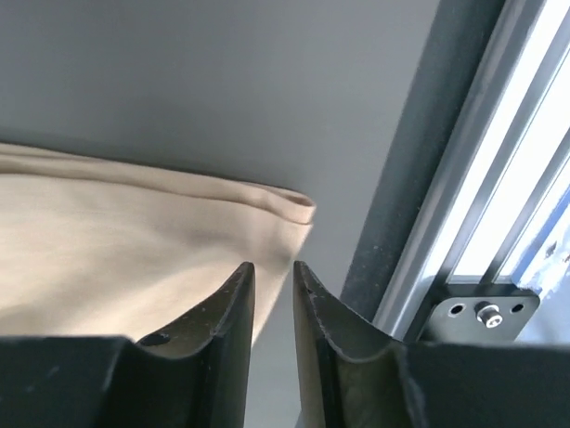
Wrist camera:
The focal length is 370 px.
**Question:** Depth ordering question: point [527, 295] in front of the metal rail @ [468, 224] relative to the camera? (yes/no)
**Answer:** No.

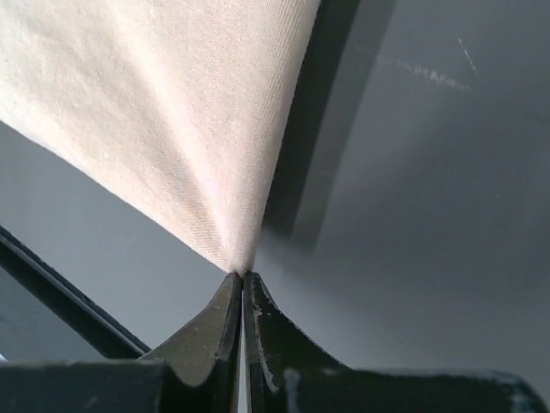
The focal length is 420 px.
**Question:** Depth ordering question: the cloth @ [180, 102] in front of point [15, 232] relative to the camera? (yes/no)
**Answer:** Yes.

